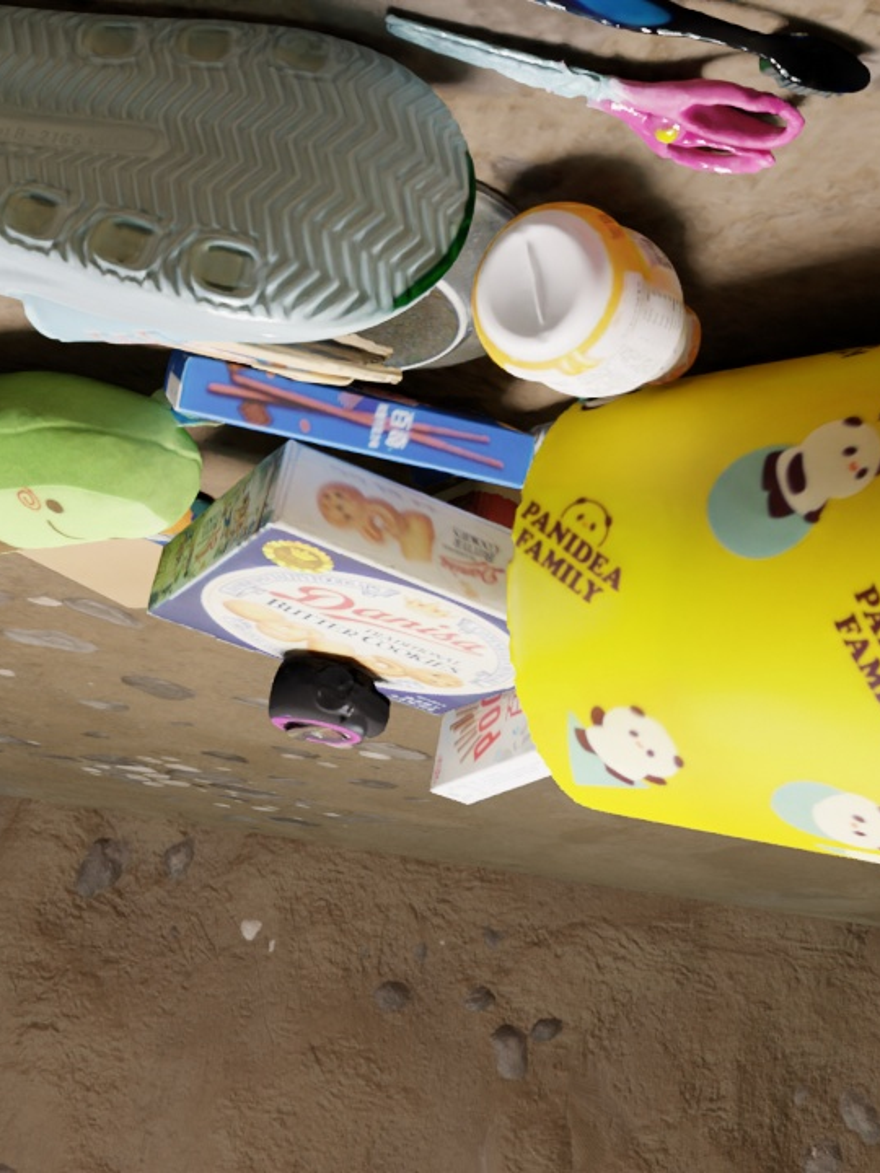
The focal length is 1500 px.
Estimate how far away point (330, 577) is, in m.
0.729
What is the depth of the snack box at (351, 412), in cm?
67.3
